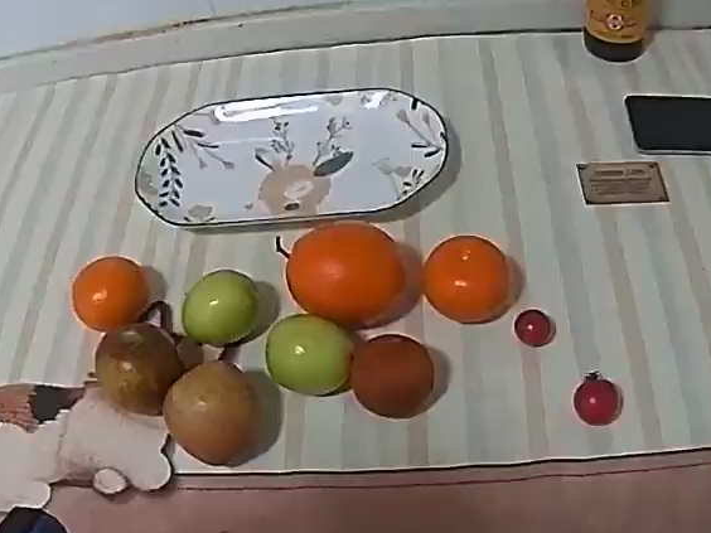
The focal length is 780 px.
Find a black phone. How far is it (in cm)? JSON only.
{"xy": [662, 120], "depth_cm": 67.3}
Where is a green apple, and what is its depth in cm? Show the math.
Position in the image: (305, 348)
Edge pixels: (266, 346), (349, 362)
Size in the image = sqrt((349 - 266)^2 + (362 - 346)^2) = 85 px
Actual size: about 5.7 cm
Distance = focal length * actual size / size in the image = 780 * 5.7 / 85 = 52.3 cm
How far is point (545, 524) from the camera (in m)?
0.474
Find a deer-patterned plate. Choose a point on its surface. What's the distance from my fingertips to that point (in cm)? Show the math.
Where the fingertips would meet: at (401, 506), depth: about 12.9 cm
Deer-patterned plate: at (319, 155), depth: about 68.0 cm
Forward = object depth - fingertip depth = 68.0 - 12.9 = 55.1 cm
Right of the fingertips: about -6.8 cm
Down from the fingertips: about -15.6 cm
Straight-line distance = sqrt(forward^2 + right^2 + down^2) = sqrt(55.1^2 + (-6.8)^2 + (-15.6)^2) = 57.7 cm
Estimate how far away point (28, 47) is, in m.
0.777
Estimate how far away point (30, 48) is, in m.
0.777
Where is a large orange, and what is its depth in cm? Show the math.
Position in the image: (347, 274)
Edge pixels: (286, 274), (406, 274)
Size in the image = 406 - 286 = 120 px
Actual size: about 8.4 cm
Distance = focal length * actual size / size in the image = 780 * 8.4 / 120 = 54.6 cm
